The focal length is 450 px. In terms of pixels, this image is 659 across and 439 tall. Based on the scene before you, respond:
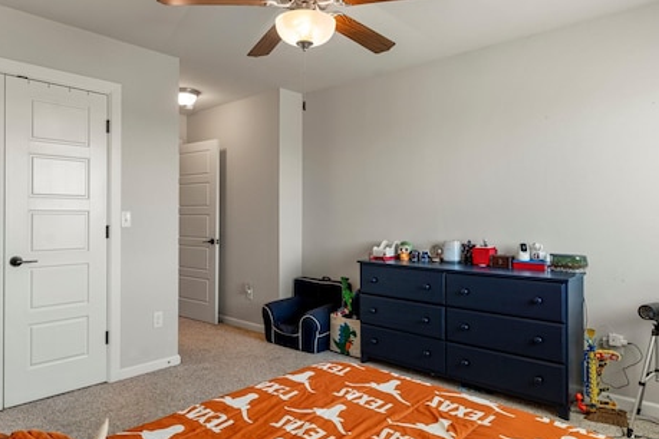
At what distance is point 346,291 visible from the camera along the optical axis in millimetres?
4228

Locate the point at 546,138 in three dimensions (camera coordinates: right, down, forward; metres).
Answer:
(1.55, -0.58, 3.29)

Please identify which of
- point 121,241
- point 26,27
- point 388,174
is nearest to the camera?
point 26,27

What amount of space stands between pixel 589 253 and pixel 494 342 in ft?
2.89

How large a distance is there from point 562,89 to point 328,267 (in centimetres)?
259

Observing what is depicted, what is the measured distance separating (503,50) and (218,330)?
3.76 meters

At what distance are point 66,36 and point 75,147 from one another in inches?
30.2

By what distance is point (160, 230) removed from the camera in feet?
11.8

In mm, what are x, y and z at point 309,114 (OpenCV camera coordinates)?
(-222, -1128, 4756)

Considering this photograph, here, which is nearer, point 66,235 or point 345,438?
point 345,438

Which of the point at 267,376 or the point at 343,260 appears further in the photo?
the point at 343,260

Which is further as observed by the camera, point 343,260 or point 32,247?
point 343,260

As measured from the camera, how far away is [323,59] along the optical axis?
376 cm

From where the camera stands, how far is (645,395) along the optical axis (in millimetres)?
2925

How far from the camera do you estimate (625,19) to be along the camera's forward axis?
297 centimetres

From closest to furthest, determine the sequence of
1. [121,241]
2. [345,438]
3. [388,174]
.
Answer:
[345,438] < [121,241] < [388,174]

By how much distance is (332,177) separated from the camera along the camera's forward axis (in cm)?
458

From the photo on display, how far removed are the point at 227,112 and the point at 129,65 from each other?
1783mm

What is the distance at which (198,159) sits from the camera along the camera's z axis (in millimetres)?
5164

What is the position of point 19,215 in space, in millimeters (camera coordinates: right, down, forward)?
(-2026, -24, 2816)

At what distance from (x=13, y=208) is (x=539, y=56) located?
12.3ft

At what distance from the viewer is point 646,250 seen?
2.92 m

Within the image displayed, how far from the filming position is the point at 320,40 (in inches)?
79.4
